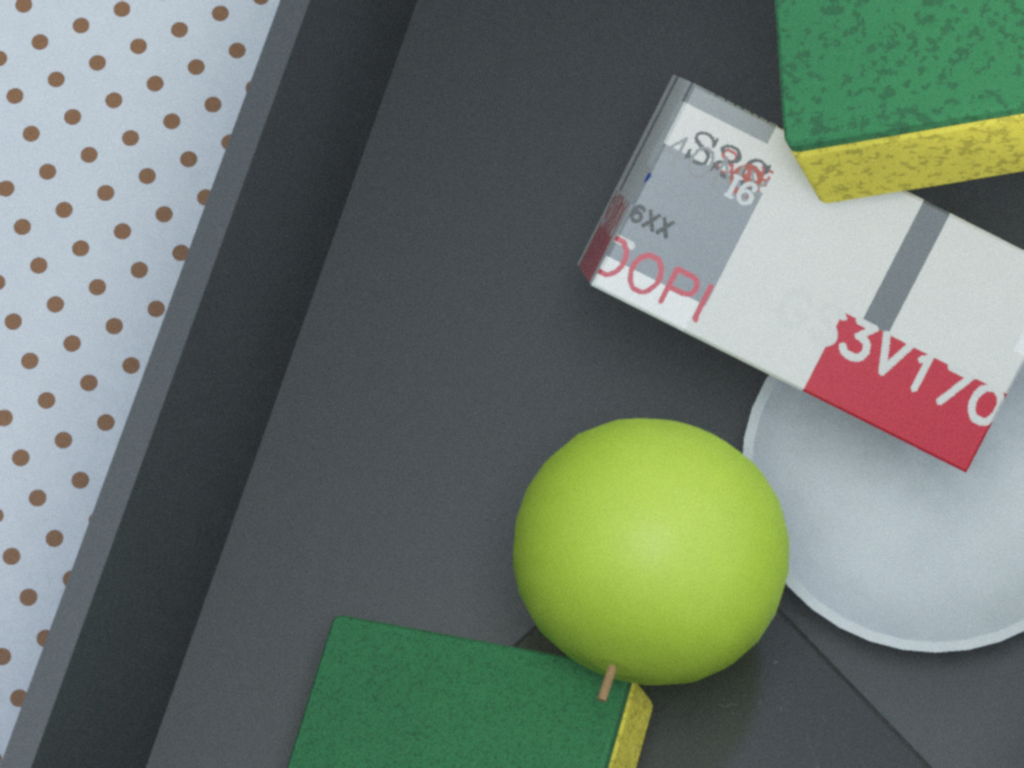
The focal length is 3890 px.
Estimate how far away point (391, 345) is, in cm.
119.9
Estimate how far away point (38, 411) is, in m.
1.20
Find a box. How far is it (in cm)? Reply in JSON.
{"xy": [814, 276], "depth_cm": 109.1}
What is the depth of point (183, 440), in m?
1.06
